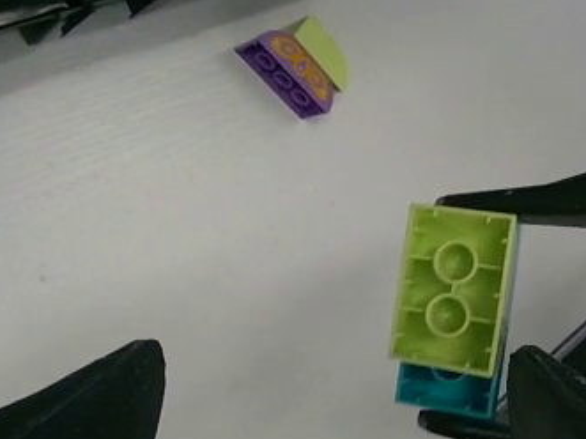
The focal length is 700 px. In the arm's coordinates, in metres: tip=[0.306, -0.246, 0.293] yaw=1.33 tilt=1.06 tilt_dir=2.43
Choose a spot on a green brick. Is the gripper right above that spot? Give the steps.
Green brick: at (452, 310)
Spot straight below the gripper: (16, 312)
Error right in the image ≈ 0.061 m
Error up in the image ≈ 0.009 m
Image right, in the arm's axes = (cos(yaw), sin(yaw)) = (cos(1.33), sin(1.33)) = (0.238, 0.971)
Image up, in the arm's axes = (-sin(yaw), cos(yaw)) = (-0.971, 0.238)
Move = error right × image right + error up × image up = 0.061 × (0.238, 0.971) + 0.009 × (-0.971, 0.238) = (0.006, 0.061) m
Goal = tip + move = (0.306, -0.246) + (0.006, 0.061) = (0.312, -0.185) m
Distance to move = √(0.006² + 0.061²) = 0.061 m
Lined up (within 0.02 m)? 0.061 ≥ 0.02, so no
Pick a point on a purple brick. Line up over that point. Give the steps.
Purple brick: at (275, 55)
Spot straight below the gripper: (16, 312)
Error right in the image ≈ 0.130 m
Error up in the image ≈ 0.152 m
Image right, in the arm's axes = (cos(yaw), sin(yaw)) = (cos(1.33), sin(1.33)) = (0.238, 0.971)
Image up, in the arm's axes = (-sin(yaw), cos(yaw)) = (-0.971, 0.238)
Move = error right × image right + error up × image up = 0.130 × (0.238, 0.971) + 0.152 × (-0.971, 0.238) = (-0.117, 0.162) m
Goal = tip + move = (0.306, -0.246) + (-0.117, 0.162) = (0.189, -0.084) m
Distance to move = √((-0.117)² + 0.162²) = 0.200 m
Lined up before moving (within 0.02 m)? 0.200 ≥ 0.02, so no
